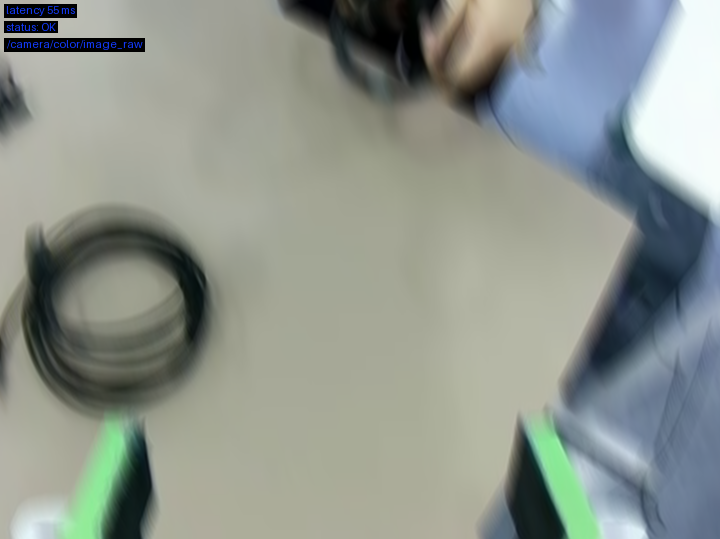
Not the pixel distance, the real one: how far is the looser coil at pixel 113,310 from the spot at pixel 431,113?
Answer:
36.8 cm.
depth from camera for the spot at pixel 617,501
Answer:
137.1 cm.
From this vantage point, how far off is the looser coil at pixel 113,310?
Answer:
50.9 cm.
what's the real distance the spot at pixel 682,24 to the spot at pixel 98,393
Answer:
90.4 cm.
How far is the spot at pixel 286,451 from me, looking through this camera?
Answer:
47.7 cm.
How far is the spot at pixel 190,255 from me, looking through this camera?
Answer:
52.6 cm.
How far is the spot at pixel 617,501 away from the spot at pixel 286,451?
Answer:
117.6 cm.
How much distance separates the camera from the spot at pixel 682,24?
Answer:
84.7 cm.
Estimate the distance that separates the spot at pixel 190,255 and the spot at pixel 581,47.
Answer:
200.7 cm.
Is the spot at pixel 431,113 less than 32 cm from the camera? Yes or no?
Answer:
No.
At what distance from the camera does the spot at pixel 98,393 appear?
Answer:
47.1 cm.
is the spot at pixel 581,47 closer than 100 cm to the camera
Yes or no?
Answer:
No.
